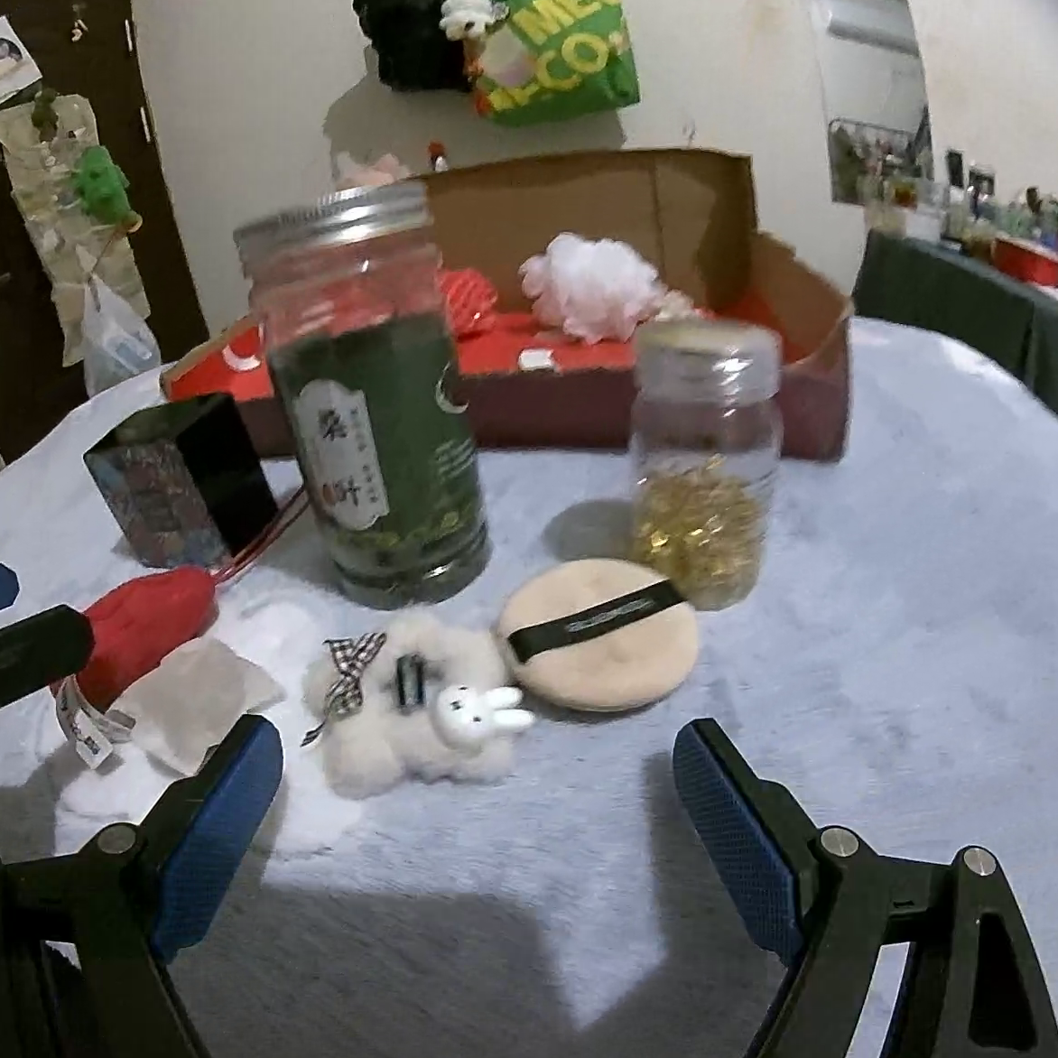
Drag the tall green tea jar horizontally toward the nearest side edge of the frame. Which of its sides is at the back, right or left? right
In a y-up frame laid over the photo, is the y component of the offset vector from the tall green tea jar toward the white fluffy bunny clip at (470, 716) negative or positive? negative
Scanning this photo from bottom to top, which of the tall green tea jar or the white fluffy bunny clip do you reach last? the tall green tea jar
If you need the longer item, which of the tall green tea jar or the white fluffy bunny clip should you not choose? the white fluffy bunny clip
